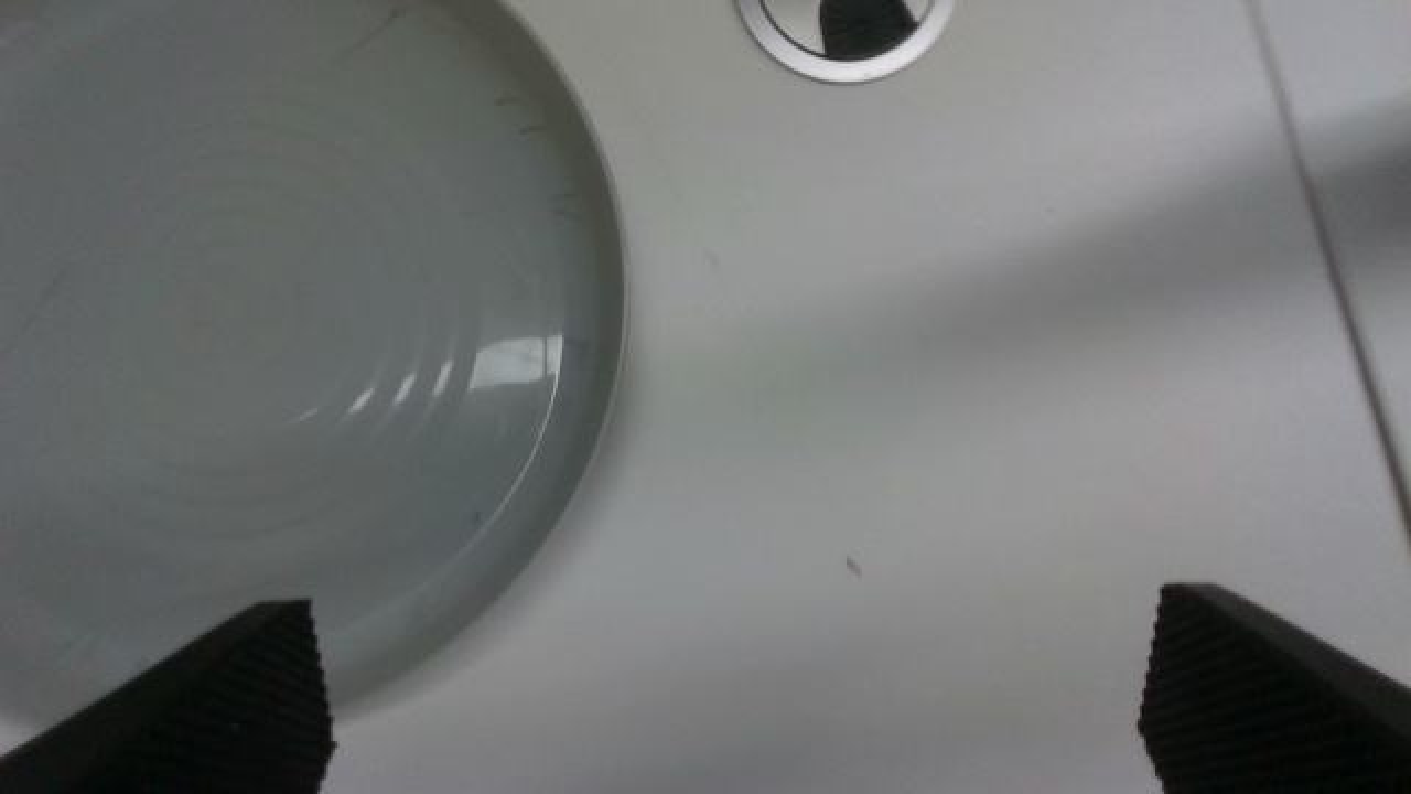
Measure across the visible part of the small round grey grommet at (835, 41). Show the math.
Actual span ~ 4.4 cm
Edges: (757, 41), (935, 41)
Apparent span = 935 - 757 = 178 px
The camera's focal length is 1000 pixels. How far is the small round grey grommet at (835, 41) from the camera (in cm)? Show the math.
Distance from the camera = focal length * actual span / apparent span = 1000 * 4.4 / 178 = 24.7 cm
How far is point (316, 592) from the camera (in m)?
0.229
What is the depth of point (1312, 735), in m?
0.091
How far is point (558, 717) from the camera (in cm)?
23.0
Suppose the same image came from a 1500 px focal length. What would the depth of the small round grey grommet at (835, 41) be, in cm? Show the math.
Distance from the camera = focal length * actual span / apparent span = 1500 * 4.4 / 178 = 37.1 cm
